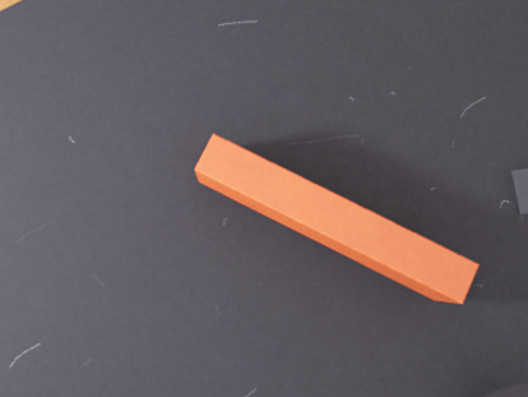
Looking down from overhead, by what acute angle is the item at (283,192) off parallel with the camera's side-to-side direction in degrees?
26
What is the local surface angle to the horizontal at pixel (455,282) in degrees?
0
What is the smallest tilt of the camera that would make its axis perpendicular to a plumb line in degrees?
82
